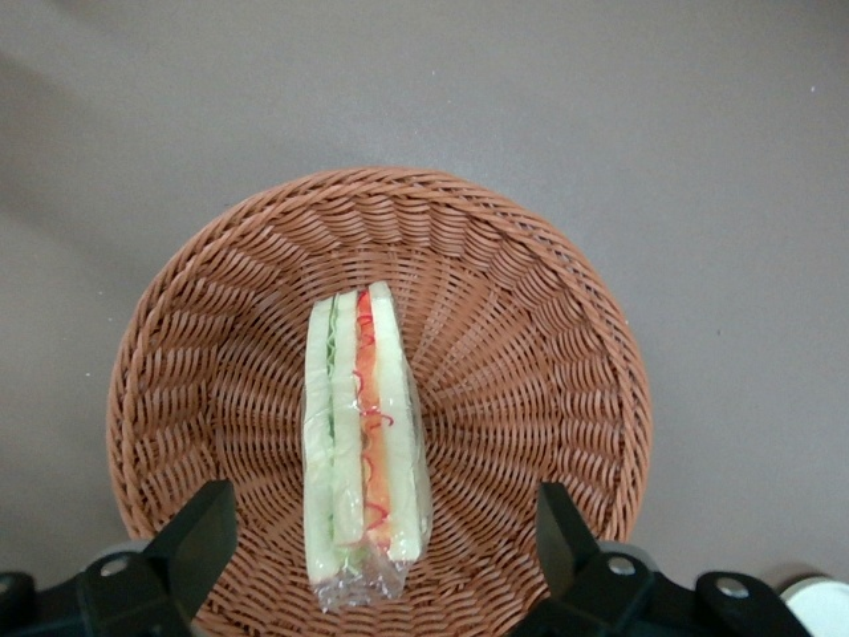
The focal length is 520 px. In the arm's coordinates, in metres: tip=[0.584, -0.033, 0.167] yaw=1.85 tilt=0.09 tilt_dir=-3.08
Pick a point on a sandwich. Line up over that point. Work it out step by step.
Sandwich: at (361, 438)
Where the gripper would land: (397, 428)
Offset right in the picture ≈ -0.017 m
Offset up in the picture ≈ -0.004 m
Picture right, in the arm's axes = (cos(yaw), sin(yaw)) = (cos(1.85), sin(1.85)) = (-0.276, 0.961)
Picture up, in the arm's axes = (-sin(yaw), cos(yaw)) = (-0.961, -0.276)
Move = offset right * picture right + offset up * picture up = -0.017 * (-0.276, 0.961) + (-0.004) * (-0.961, -0.276) = (0.009, -0.015) m
Target = tip + move = (0.584, -0.033) + (0.009, -0.015) = (0.593, -0.048) m
Length of the move = sqrt(0.009^2 + (-0.015)^2) = 0.017 m
Lined up already (within 0.02 m)? 0.017 < 0.02, so yes
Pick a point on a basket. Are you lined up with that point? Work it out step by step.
Basket: at (531, 332)
Where the gripper would land: (397, 428)
Offset right in the picture ≈ 0.080 m
Offset up in the picture ≈ 0.034 m
Picture right, in the arm's axes = (cos(yaw), sin(yaw)) = (cos(1.85), sin(1.85)) = (-0.276, 0.961)
Picture up, in the arm's axes = (-sin(yaw), cos(yaw)) = (-0.961, -0.276)
Move = offset right * picture right + offset up * picture up = 0.080 * (-0.276, 0.961) + 0.034 * (-0.961, -0.276) = (-0.055, 0.067) m
Target = tip + move = (0.584, -0.033) + (-0.055, 0.067) = (0.529, 0.034) m
Length of the move = sqrt((-0.055)^2 + 0.067^2) = 0.087 m
Lined up (within 0.02 m)? 0.087 >= 0.02, so no
